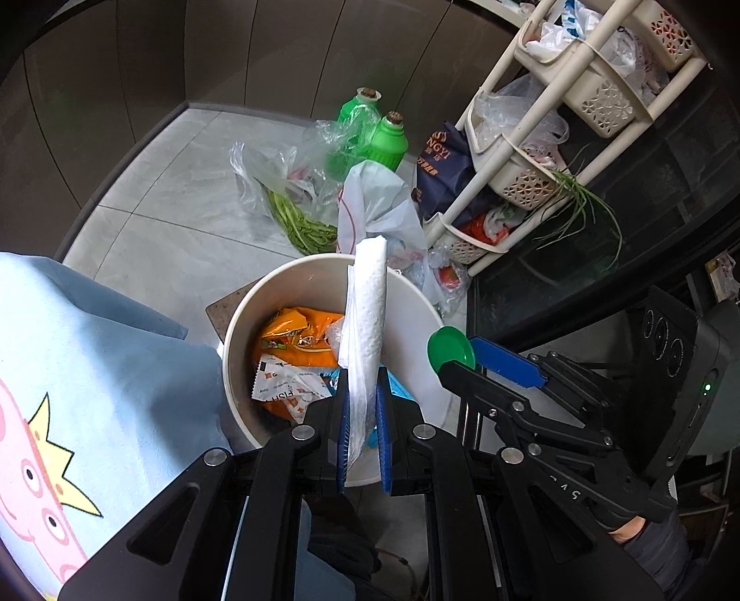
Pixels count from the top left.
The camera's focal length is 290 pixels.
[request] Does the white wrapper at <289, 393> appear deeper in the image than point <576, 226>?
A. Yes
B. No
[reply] B
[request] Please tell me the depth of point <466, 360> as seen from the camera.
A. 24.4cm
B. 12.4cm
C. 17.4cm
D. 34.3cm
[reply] C
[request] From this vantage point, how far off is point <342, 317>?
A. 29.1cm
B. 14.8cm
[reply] A
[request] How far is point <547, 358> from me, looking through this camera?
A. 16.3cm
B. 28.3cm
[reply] A
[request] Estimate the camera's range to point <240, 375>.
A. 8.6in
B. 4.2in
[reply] A
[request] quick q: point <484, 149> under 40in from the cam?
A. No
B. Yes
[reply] B
